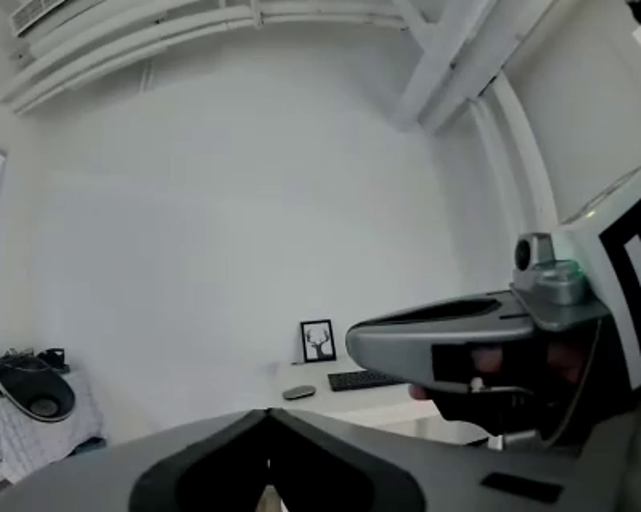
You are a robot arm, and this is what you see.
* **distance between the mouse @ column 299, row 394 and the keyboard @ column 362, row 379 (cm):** 22
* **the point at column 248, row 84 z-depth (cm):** 137
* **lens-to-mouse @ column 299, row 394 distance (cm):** 67
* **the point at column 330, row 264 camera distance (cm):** 123
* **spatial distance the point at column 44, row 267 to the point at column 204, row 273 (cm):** 128
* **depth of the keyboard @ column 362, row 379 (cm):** 75
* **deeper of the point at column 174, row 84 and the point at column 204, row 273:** point at column 174, row 84
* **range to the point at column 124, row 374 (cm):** 98
